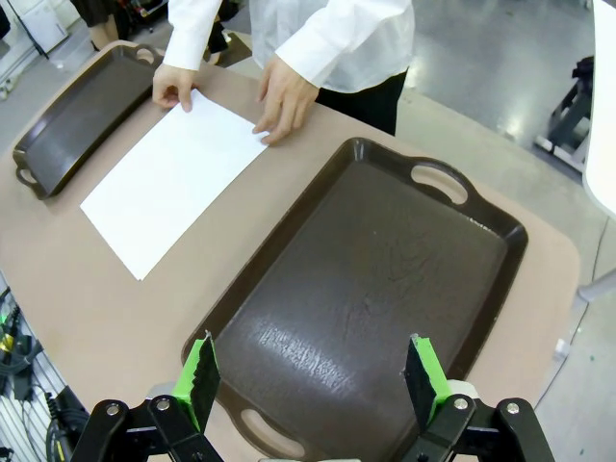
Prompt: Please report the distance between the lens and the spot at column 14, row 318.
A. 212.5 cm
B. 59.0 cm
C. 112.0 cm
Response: B.

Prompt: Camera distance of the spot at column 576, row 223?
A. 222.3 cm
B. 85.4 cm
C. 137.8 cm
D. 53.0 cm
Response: C.

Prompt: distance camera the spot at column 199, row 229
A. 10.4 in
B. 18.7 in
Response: B.

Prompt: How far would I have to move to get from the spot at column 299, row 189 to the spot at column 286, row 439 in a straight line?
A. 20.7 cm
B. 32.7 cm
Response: B.

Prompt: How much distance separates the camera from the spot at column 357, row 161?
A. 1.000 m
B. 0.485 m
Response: B.

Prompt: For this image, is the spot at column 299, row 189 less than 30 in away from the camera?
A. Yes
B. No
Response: A.

